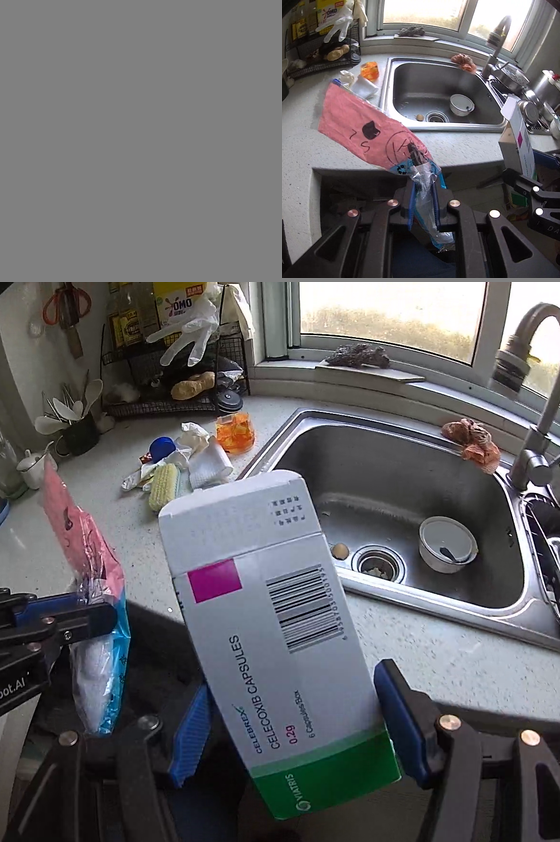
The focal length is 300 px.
**Question:** Would the medicine box @ [269, 626] be farther from the viewpoint than the steel sink @ [394, 473]? Return a boolean.
**Answer:** false

**Question:** How far away from the viewer does the pale speckled kitchen counter @ [466, 645] sit?
**Answer:** 22.7 centimetres

**Question:** How far away from the viewer does point [368, 731] sit?
**Answer:** 8.5 centimetres

**Question:** how much behind point [295, 652] is point [359, 549]
**Answer:** 46.9 centimetres

